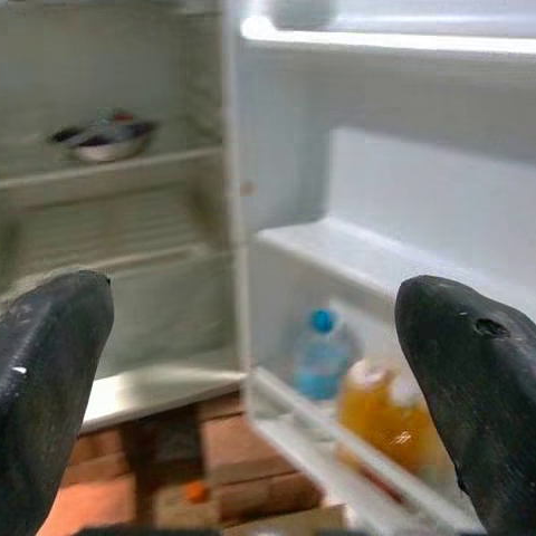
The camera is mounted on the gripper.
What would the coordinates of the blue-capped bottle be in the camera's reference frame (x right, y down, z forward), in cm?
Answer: 11.6, 10.5, 55.9
